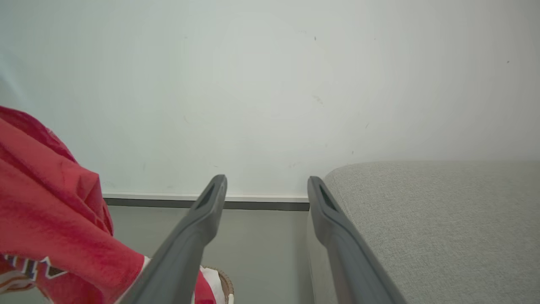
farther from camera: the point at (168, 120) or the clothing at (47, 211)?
The point at (168, 120).
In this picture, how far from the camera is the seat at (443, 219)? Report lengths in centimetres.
27.4 centimetres.
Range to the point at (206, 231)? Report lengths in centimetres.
8.4 centimetres.
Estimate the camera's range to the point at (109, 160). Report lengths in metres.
0.779 metres.
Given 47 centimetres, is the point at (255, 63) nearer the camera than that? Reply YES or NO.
NO.
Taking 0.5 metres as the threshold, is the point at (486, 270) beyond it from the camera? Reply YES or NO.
NO.
